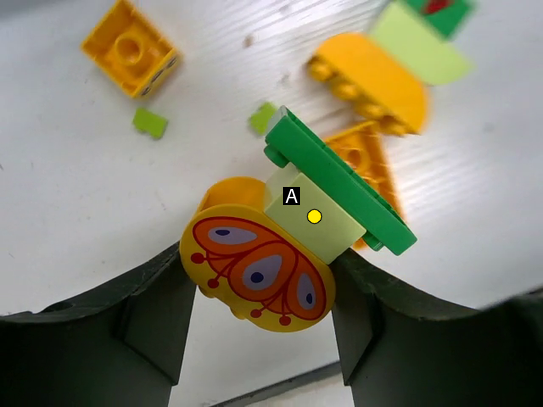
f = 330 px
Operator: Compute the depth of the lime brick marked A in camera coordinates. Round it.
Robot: Seen from the camera, the lime brick marked A lies at a depth of 4 inches.
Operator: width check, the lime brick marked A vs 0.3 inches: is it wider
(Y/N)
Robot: Y
